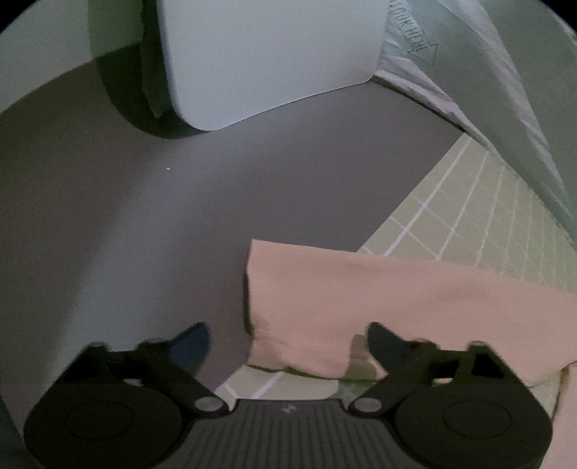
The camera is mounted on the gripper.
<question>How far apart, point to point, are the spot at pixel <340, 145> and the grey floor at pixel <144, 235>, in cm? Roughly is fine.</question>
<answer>roughly 22 cm</answer>
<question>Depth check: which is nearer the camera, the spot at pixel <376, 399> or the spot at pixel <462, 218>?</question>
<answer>the spot at pixel <376, 399></answer>
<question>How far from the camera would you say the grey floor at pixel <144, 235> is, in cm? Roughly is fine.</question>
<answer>roughly 20 cm</answer>
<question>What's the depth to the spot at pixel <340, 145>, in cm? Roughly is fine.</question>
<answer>roughly 28 cm</answer>
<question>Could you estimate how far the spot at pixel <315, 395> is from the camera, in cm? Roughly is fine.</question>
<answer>roughly 16 cm</answer>
